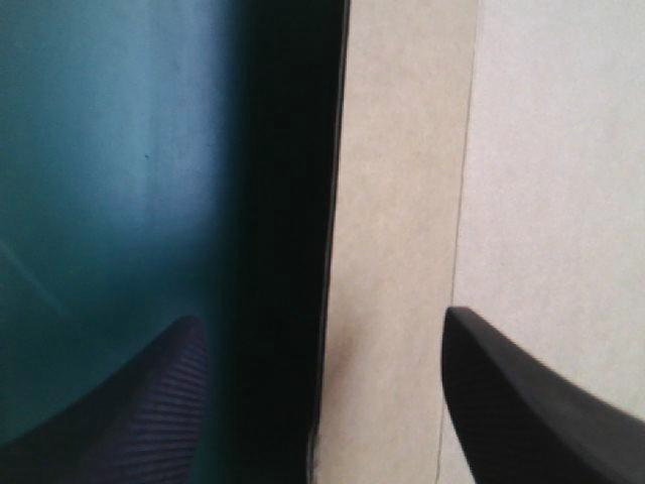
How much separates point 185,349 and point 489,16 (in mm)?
176

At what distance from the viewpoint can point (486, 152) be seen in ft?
0.710

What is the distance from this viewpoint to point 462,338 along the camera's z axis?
103mm

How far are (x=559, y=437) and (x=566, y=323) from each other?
221mm

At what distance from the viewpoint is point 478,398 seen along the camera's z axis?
0.097 metres

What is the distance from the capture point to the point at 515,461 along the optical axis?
3.18 inches

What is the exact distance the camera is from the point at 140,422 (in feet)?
0.264

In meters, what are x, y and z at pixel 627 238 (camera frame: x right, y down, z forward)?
(0.169, 0.012, 0.275)

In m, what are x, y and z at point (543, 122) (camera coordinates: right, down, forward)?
(0.103, -0.043, 0.229)

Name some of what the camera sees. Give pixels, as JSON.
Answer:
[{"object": "teal-green cover", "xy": [102, 151]}, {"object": "brown box", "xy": [403, 202]}]

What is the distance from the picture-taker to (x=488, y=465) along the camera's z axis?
0.094 metres

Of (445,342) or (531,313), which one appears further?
(531,313)

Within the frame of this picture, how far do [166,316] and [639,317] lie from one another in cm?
27.8

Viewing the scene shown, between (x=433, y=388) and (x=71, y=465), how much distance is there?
11.0 cm

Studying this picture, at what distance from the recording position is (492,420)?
0.297 ft

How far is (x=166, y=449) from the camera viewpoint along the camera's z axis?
92 mm

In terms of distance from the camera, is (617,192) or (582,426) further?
(617,192)

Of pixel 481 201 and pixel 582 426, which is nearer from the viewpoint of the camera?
pixel 582 426
